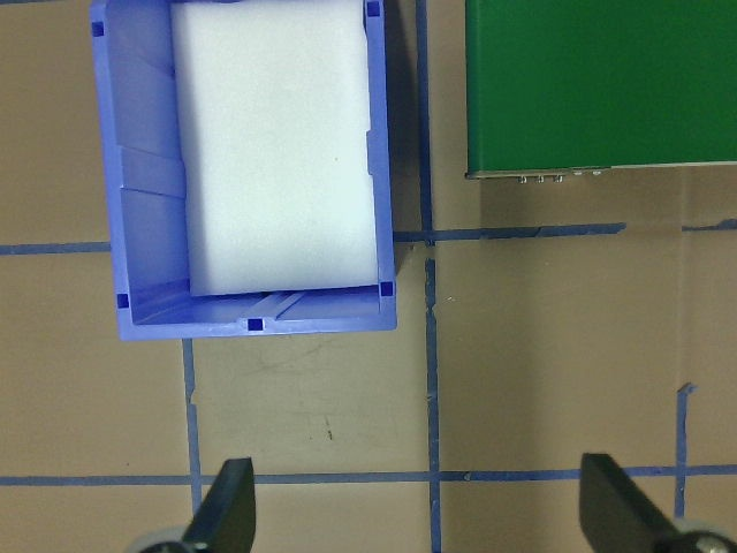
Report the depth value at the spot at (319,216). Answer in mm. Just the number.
478
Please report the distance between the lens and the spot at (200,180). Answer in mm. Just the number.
479
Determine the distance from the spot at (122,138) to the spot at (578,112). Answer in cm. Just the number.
34.7
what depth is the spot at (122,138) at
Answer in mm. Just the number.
382
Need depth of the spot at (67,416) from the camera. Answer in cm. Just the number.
54.4
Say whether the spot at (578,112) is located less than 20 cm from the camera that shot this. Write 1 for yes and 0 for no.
0
